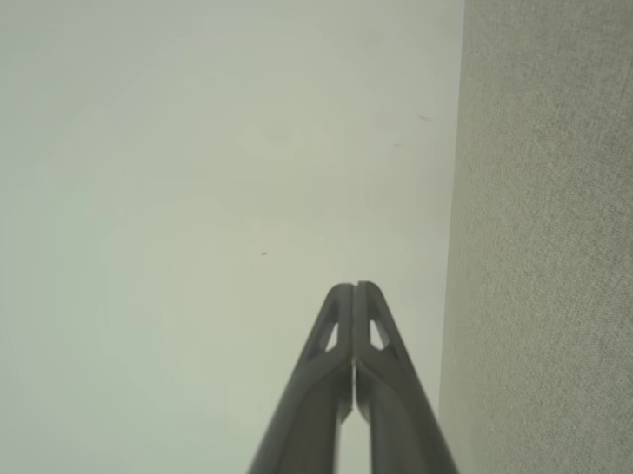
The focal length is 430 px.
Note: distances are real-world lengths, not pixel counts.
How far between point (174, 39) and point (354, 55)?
193 mm

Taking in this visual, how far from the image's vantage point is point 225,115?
51.9cm

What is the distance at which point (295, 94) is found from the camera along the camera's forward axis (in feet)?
1.672

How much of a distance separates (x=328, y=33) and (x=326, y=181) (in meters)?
0.161

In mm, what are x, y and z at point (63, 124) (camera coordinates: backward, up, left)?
(-525, 124, 280)

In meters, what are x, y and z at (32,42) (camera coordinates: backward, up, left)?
(-0.499, 0.203, 0.295)

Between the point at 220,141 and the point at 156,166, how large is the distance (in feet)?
0.266

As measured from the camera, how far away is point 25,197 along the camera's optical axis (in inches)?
21.54

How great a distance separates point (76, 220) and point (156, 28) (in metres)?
0.243

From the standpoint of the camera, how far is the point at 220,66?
0.504m

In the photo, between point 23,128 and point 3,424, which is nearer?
point 23,128

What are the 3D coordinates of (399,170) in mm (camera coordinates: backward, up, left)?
(-534, 83, -104)

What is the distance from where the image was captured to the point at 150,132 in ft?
1.727

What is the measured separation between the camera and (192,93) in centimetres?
51.3

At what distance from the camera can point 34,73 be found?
0.508 m

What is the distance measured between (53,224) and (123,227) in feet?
0.261

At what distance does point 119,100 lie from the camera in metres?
0.517

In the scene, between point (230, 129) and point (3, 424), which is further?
point (3, 424)

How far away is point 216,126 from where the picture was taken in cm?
52.4

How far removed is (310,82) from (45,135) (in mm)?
304
